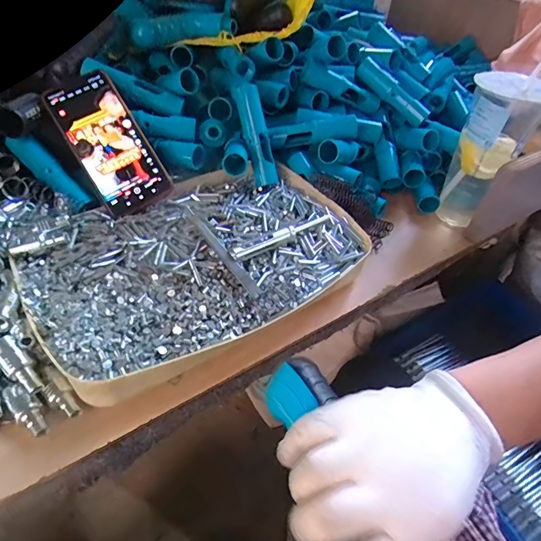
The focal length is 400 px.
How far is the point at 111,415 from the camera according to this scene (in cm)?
32.1

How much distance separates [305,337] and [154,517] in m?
0.64

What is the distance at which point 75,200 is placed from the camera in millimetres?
434

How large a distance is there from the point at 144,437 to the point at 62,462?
0.197 feet

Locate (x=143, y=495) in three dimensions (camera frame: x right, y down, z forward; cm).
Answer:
(-26.0, 45.9, 81.2)

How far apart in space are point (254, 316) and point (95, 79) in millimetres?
331

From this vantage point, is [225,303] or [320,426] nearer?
[320,426]

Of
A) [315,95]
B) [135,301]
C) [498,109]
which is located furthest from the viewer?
[315,95]

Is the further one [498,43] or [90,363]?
[498,43]

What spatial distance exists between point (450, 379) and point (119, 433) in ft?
0.83

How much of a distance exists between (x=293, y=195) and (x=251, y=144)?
0.270 ft

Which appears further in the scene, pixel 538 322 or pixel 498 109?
pixel 538 322

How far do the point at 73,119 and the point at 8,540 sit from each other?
2.376 feet

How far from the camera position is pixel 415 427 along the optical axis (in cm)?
23.9

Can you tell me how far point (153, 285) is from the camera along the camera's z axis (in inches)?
14.57

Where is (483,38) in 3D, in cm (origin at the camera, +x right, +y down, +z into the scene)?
(42.5, -46.3, 79.5)

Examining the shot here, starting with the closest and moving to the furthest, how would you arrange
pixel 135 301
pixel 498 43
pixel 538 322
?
pixel 135 301
pixel 538 322
pixel 498 43

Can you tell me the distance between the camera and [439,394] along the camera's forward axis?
25.3 centimetres

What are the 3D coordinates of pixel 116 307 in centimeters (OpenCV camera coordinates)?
(-13.3, 3.2, 34.5)

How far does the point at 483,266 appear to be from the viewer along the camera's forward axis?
0.68 metres

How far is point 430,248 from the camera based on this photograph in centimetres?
54.2

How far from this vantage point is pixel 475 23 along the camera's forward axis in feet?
2.68

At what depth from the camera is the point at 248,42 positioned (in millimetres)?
544
